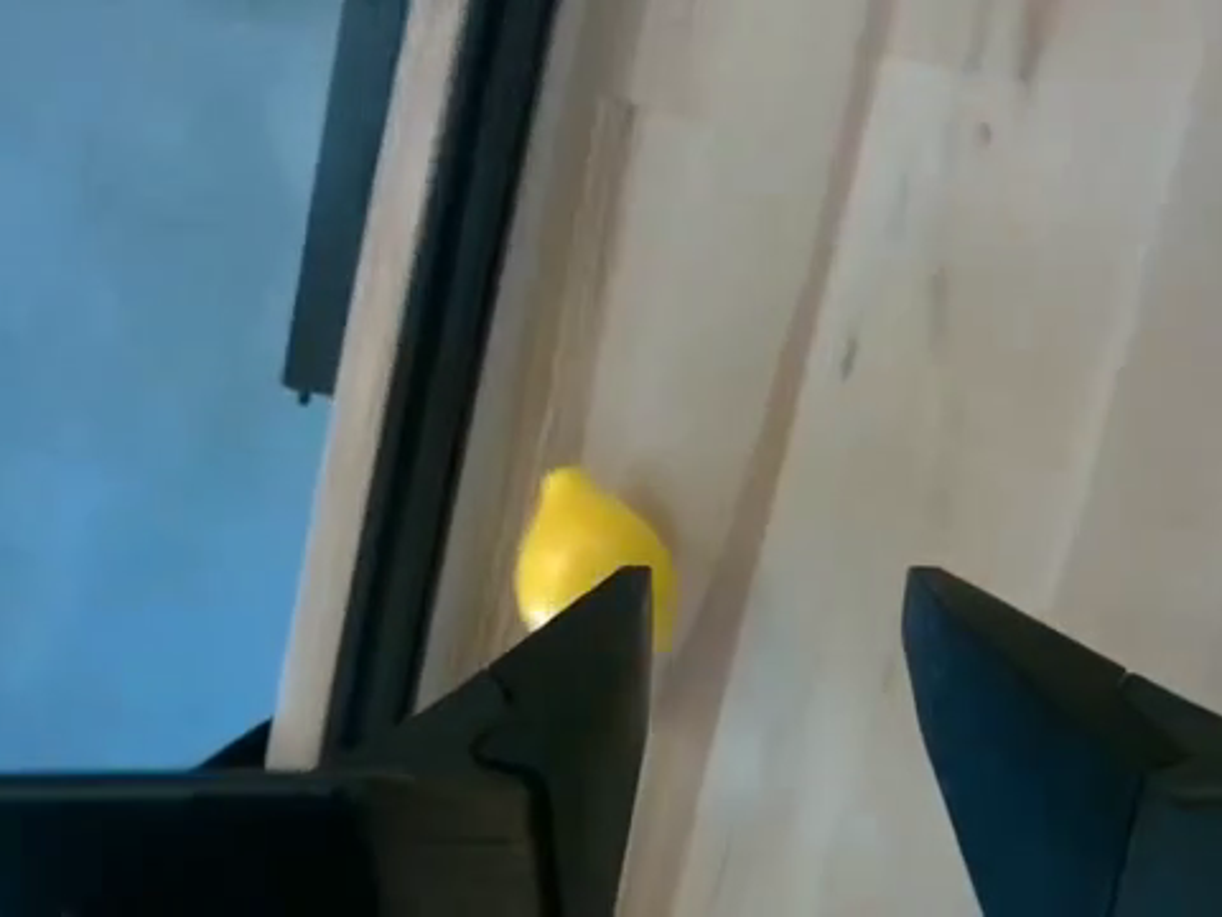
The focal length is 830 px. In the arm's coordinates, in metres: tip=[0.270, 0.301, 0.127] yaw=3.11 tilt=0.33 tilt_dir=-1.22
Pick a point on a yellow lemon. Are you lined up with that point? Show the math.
Yellow lemon: pixel (591, 538)
Going straight down, the gripper lands at: (813, 512)
Gap right in the image ≈ -0.063 m
Gap up in the image ≈ -0.007 m
Image right, in the arm's axes = (cos(yaw), sin(yaw)) = (cos(3.11), sin(3.11)) = (-1.000, 0.032)
Image up, in the arm's axes = (-sin(yaw), cos(yaw)) = (-0.032, -1.000)
Move = gap right × image right + gap up × image up = -0.063 × (-1.000, 0.032) + (-0.007) × (-0.032, -1.000) = (0.063, 0.005) m
New position = tip + move = (0.270, 0.301) + (0.063, 0.005) = (0.333, 0.306) m
Length of the move = √(0.063² + 0.005²) = 0.063 m
Lined up (within 0.02 m)? 0.063 ≥ 0.02, so no
